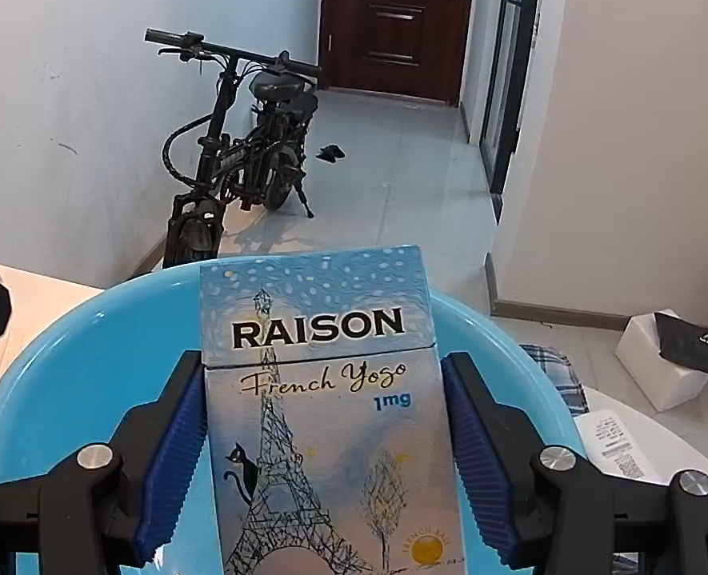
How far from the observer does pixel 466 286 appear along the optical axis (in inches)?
71.14

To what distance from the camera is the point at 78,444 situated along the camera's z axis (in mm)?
252

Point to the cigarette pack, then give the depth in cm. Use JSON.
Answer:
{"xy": [326, 414], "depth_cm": 10.8}

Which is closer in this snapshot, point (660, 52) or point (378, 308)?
point (378, 308)

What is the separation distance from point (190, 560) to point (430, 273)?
1656 mm

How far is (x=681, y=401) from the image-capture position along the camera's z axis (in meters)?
1.323

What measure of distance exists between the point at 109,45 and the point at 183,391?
4.633 feet

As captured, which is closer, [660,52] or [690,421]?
[660,52]

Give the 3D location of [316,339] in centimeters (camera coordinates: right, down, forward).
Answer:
(-0.9, 1.2, 11.2)

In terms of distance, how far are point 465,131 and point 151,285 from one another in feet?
10.763

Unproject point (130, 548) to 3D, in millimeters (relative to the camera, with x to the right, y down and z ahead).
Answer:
(-33, 41, 62)

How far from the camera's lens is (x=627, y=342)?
144.7cm

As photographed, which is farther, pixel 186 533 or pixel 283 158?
pixel 283 158

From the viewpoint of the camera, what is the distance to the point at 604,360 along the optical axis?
1.512 meters

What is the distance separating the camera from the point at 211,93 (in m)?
1.908

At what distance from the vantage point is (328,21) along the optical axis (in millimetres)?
3415

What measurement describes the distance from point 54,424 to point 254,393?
198 mm

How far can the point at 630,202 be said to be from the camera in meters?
1.345
